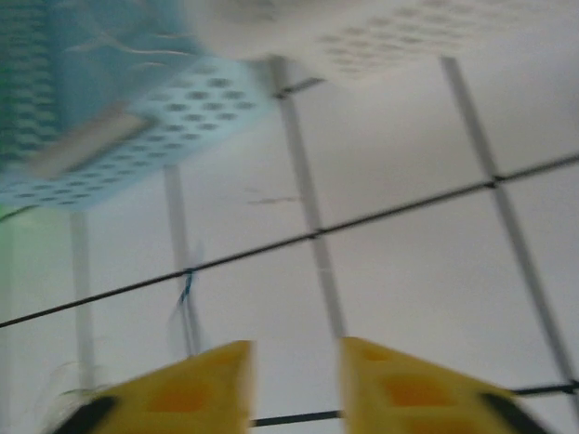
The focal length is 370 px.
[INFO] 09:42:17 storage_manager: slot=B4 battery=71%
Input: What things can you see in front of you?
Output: I can see a light blue basket, a white basket with holes, a small dark blue strand, and a white tiled surface, along with my yellow gripper fingers.
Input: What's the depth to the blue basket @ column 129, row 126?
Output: 19.6 cm
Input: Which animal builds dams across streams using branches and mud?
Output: Beavers build dams across streams using branches and mud.
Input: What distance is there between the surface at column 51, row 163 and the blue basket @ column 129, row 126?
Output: 5.2 cm
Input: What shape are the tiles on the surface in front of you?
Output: The tiles are rectangular.
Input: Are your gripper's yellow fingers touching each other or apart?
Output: The yellow fingers are apart, with a gap between them.
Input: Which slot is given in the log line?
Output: The log line gives the slot as B4.
